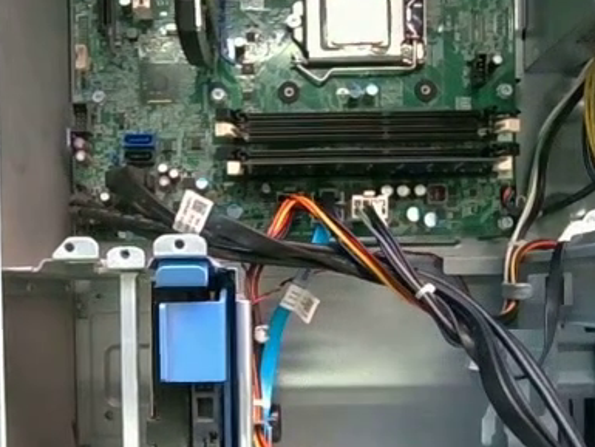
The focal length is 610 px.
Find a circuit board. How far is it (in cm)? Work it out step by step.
Location: (136, 84)
Endpoints: (74, 87), (515, 87)
Size in the image = 515 - 74 = 441 px
Real size ≈ 24.2 cm
Distance = focal length · real size / size in the image = 610 · 24.2 / 441 = 33.5 cm
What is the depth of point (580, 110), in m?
0.339
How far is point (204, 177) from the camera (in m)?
0.337
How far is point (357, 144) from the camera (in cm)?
33.3
